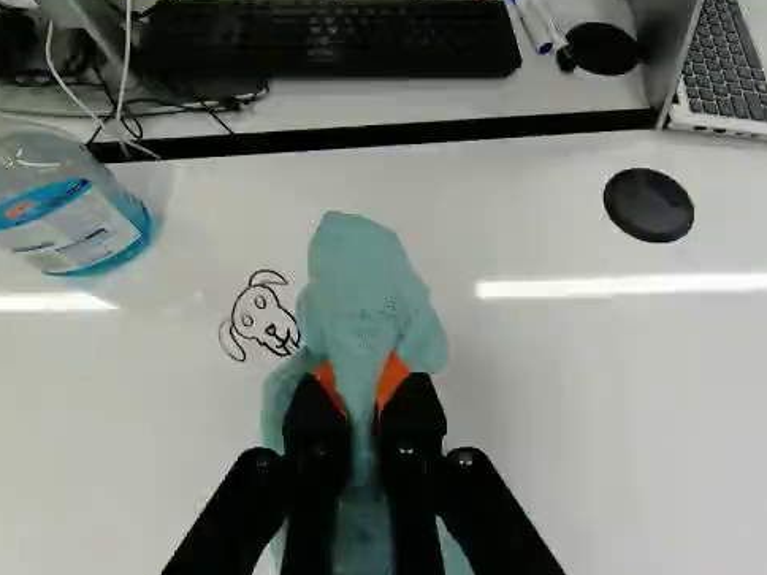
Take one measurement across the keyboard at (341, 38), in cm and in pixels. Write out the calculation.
True size ≈ 43.1 cm
Edges: (143, 40), (514, 37)
Apparent size = √((514 − 143)² + (40 − 37)²) = 371 px
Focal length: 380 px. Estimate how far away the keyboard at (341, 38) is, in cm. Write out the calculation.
Distance from the camera = focal length × true size / apparent size = 380 × 43.1 / 371 = 44.1 cm
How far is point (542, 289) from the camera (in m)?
0.363
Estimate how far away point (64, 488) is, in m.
0.314
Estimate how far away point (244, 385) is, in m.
0.340
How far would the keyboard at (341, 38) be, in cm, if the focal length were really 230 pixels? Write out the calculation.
Distance from the camera = focal length × true size / apparent size = 230 × 43.1 / 371 = 26.7 cm
